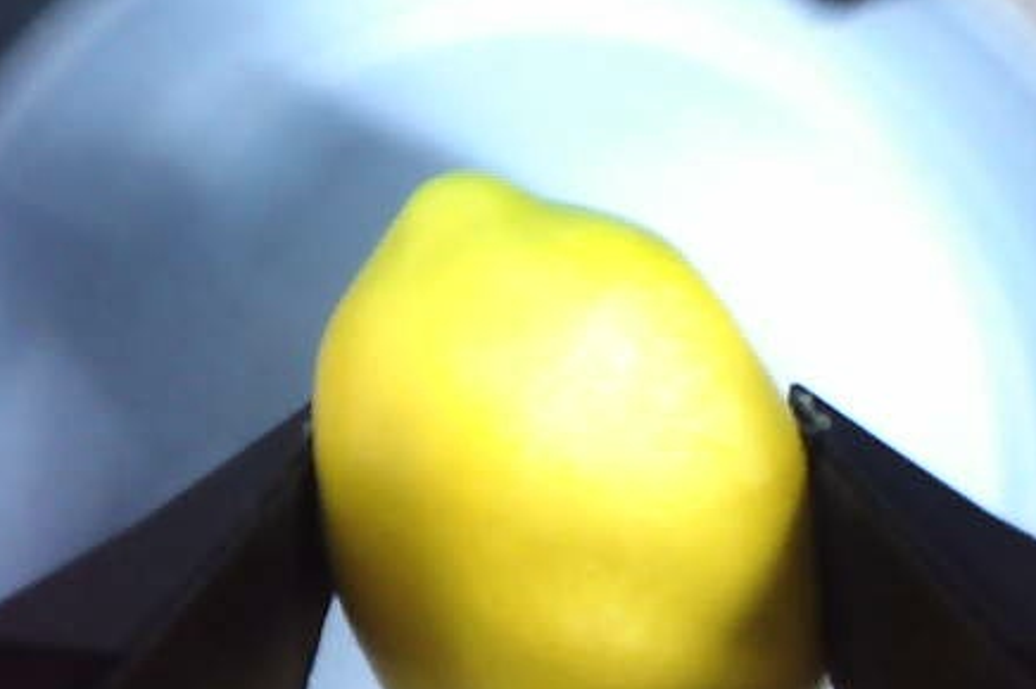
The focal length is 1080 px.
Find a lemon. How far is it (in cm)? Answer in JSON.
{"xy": [561, 464], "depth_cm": 9.7}
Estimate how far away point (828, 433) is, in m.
0.116
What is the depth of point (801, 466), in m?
0.113
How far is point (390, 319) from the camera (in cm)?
10.9
